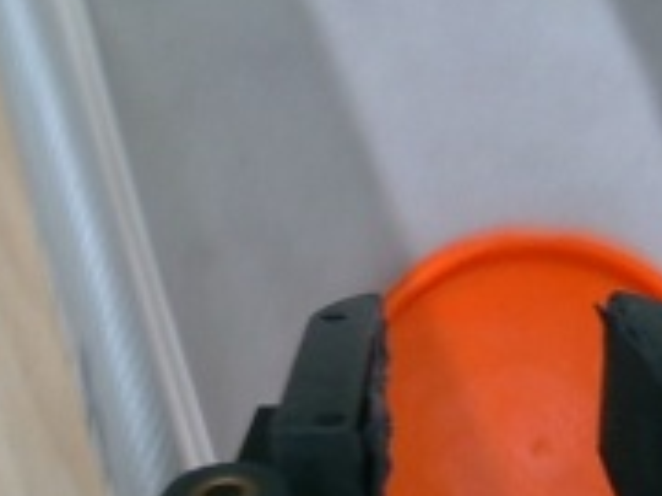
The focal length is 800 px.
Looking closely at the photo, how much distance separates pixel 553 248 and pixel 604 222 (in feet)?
0.092

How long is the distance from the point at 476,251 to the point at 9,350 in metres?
0.161

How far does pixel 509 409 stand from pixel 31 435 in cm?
15.9

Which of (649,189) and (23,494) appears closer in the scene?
(23,494)

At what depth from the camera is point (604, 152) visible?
309 mm

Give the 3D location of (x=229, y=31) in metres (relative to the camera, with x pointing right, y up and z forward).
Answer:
(-0.037, 0.081, 0.313)

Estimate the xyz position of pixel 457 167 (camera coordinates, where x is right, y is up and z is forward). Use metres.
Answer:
(0.049, 0.031, 0.303)

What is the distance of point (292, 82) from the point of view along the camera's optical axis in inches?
12.18

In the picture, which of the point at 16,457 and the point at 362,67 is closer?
the point at 16,457

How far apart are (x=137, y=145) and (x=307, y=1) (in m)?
0.086

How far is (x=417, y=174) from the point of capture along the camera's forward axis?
302mm

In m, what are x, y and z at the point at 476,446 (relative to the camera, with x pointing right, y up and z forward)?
(0.050, -0.069, 0.268)

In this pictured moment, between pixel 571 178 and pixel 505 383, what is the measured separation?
87 mm

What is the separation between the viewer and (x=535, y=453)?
0.881 feet

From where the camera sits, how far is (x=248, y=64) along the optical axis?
31.0 centimetres

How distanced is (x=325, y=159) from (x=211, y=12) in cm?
7.2

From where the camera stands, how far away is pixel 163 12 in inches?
12.35

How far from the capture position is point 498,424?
0.890 feet

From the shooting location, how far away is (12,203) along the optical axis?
290 mm

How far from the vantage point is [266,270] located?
28.7 centimetres
